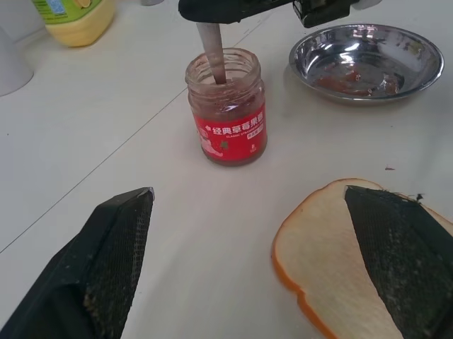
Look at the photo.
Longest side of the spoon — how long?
around 42 millimeters
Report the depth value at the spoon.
around 197 millimeters
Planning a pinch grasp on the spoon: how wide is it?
around 13 millimeters
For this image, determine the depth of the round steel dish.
around 269 millimeters
